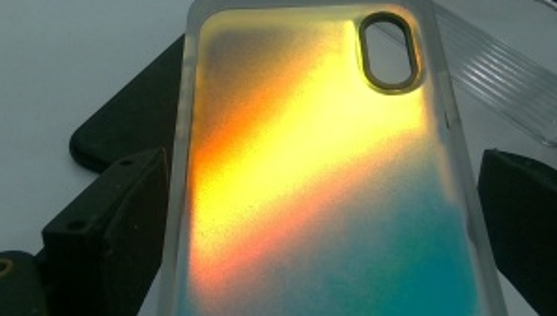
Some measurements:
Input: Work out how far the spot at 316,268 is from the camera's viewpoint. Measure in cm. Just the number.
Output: 7.8
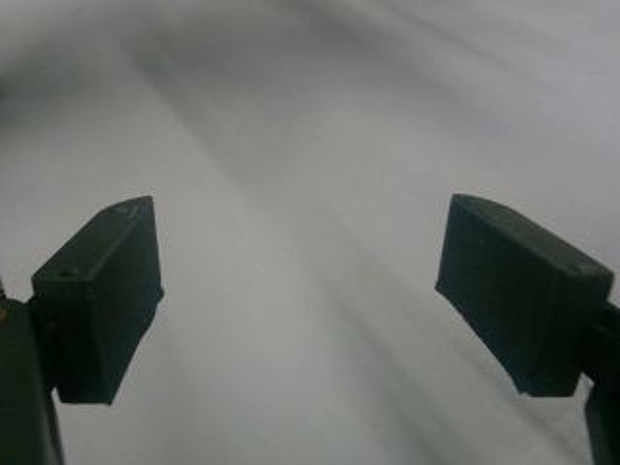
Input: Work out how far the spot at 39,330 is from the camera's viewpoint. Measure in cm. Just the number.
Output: 6.6
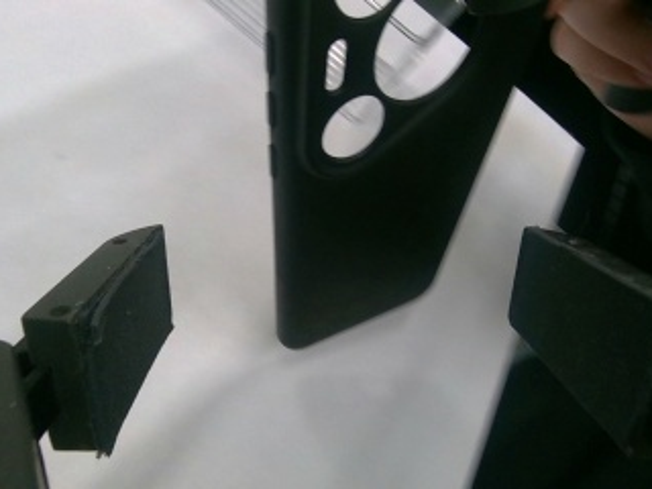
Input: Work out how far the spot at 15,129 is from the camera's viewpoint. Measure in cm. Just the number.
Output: 19.6
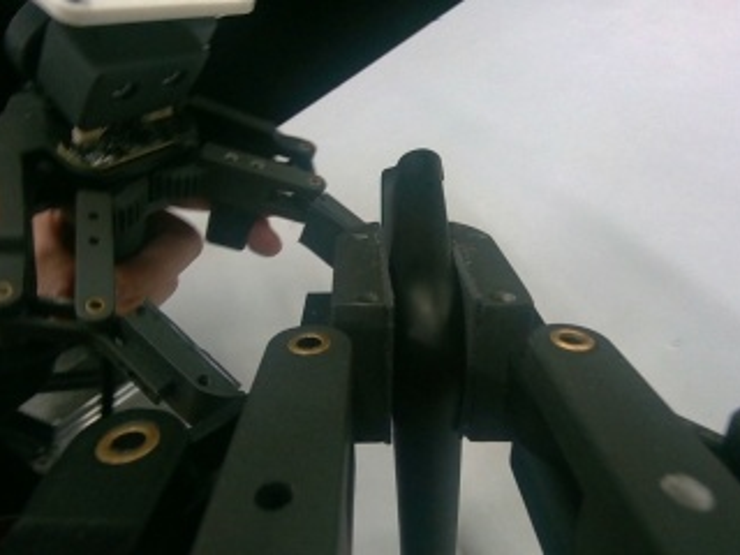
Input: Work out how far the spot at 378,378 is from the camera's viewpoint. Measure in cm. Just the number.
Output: 8.3
